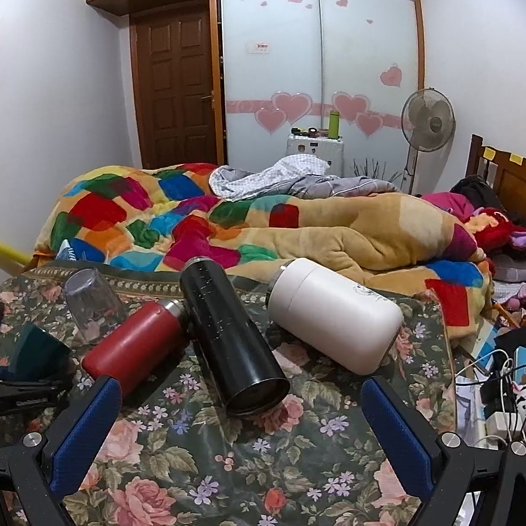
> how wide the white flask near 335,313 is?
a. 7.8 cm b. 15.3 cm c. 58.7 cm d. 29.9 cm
a.
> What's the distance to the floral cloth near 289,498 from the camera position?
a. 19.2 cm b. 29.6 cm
a.
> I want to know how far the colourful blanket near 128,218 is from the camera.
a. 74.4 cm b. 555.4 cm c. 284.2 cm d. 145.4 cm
a.
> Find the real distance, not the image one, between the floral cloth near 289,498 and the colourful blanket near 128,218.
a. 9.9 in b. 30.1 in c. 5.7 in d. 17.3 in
b.
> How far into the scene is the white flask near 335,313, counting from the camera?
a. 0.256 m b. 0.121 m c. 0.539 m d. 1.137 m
a.
